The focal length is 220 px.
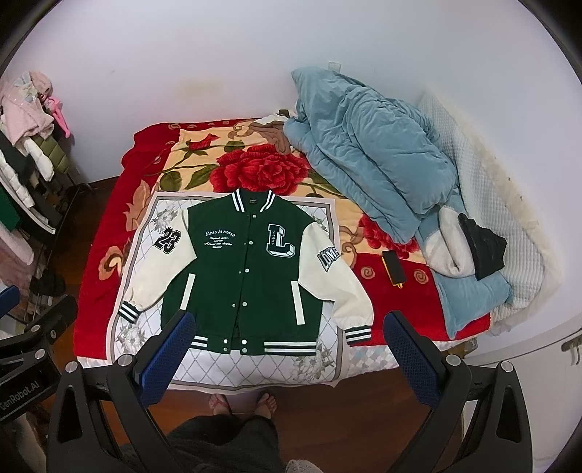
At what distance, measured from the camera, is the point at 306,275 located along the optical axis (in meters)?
0.797

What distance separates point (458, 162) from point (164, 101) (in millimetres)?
1869

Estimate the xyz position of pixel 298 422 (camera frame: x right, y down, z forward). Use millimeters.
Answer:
(47, 894, 885)

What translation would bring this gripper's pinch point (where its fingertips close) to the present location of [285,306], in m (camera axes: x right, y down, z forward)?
(-0.013, 0.161, 0.592)

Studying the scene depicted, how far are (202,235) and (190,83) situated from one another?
102.2 cm

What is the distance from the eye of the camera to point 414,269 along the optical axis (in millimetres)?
872

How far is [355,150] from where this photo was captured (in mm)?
946

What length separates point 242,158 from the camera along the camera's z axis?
1082mm

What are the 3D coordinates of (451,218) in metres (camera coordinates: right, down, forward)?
(0.780, -0.137, 0.863)

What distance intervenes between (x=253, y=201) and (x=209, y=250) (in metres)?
0.285

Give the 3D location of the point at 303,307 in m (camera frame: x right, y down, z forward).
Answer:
(0.049, 0.201, 0.729)

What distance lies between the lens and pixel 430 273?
86.9 cm

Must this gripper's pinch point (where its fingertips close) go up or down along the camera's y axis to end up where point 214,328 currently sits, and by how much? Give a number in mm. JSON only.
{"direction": "down", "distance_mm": 221}

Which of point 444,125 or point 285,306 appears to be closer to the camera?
point 285,306

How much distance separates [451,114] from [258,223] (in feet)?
4.505

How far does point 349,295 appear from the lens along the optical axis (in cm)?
76.8

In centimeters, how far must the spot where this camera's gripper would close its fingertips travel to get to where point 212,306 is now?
63.9

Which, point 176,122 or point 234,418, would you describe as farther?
point 176,122

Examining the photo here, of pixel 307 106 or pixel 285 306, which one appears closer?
pixel 285 306

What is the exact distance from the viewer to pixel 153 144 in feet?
3.579

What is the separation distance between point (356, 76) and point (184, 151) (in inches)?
45.98

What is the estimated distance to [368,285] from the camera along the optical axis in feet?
2.688

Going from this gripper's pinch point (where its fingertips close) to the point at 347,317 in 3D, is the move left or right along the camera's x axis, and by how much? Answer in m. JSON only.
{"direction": "right", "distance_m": 0.196}

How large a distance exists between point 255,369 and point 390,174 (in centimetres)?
91.0

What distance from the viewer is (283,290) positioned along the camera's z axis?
75.3cm
